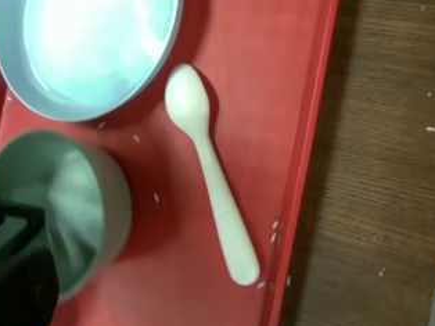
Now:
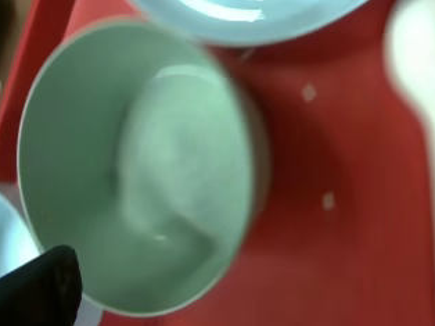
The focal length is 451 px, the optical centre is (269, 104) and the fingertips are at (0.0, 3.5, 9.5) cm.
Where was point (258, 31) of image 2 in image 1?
[102, 108]
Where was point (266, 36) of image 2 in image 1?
[108, 108]
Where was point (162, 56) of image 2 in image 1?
[58, 148]
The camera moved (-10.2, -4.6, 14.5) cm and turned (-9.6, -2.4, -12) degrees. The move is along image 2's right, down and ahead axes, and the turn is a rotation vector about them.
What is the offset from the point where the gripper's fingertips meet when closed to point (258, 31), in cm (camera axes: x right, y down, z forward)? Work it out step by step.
Match in image 1: (102, 108)
Lens distortion: small
With the camera's turn undone = (102, 108) rotated by (9.6, 2.4, 12) degrees = (131, 0)
Shift in x = 131 - 258 = -127 px
Pixels from centre = 131 - 269 = -138 px
Depth = (focal length * move right - pixels from centre * move ahead) / shift = (451 * (-10.2) - (-138) * 14.5) / (-127) = (-4600.2 - (-2001)) / (-127) = -2599.2 / (-127) = 20.5 cm
Right of the camera = (x - centre x) * depth / focal length = (258 - 269) * 20.5 / 451 = -0.5 cm
Down from the camera = (y - centre y) * depth / focal length = (31 - 104) * 20.5 / 451 = -3.3 cm
From the fingertips = (right, down, depth) - fingertips = (-0.5, -3.3, 20.5) - (0.0, 3.5, 9.5) = (-0.5, -6.8, 11.0) cm
Between the fingers? no
